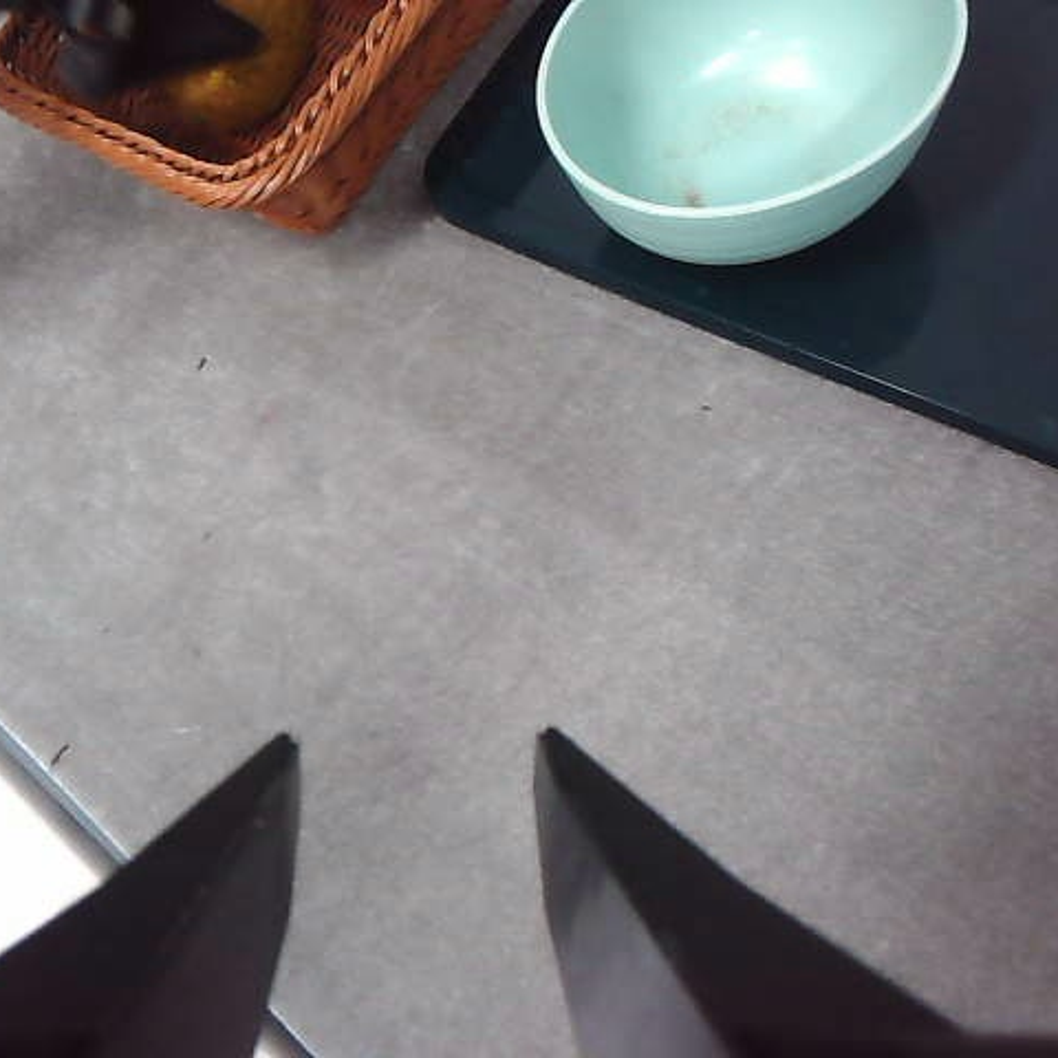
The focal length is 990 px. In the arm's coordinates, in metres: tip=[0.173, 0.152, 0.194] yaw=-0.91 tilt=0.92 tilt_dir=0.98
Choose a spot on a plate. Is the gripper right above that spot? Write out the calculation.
Plate: pixel (1012, 289)
Where the gripper would land: (655, 918)
Gap right in the picture ≈ 0.124 m
Gap up in the picture ≈ 0.168 m
Picture right, in the arm's axes = (cos(yaw), sin(yaw)) = (cos(-0.91), sin(-0.91)) = (0.614, -0.790)
Picture up, in the arm's axes = (-sin(yaw), cos(yaw)) = (0.790, 0.614)
Move = gap right * picture right + gap up * picture up = 0.124 * (0.614, -0.790) + 0.168 * (0.790, 0.614) = (0.209, 0.005) m
New position = tip + move = (0.173, 0.152) + (0.209, 0.005) = (0.382, 0.157) m
Distance to move = sqrt(0.209^2 + 0.005^2) = 0.209 m
Lined up (within 0.02 m)? 0.209 >= 0.02, so no
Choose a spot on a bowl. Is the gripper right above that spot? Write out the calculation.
Bowl: pixel (748, 113)
Where the gripper would land: (655, 918)
Gap right in the picture ≈ 0.063 m
Gap up in the picture ≈ 0.259 m
Picture right, in the arm's axes = (cos(yaw), sin(yaw)) = (cos(-0.91), sin(-0.91)) = (0.614, -0.790)
Picture up, in the arm's axes = (-sin(yaw), cos(yaw)) = (0.790, 0.614)
Move = gap right * picture right + gap up * picture up = 0.063 * (0.614, -0.790) + 0.259 * (0.790, 0.614) = (0.243, 0.109) m
New position = tip + move = (0.173, 0.152) + (0.243, 0.109) = (0.416, 0.261) m
Distance to move = sqrt(0.243^2 + 0.109^2) = 0.266 m
Lined up (within 0.02 m)? 0.266 >= 0.02, so no
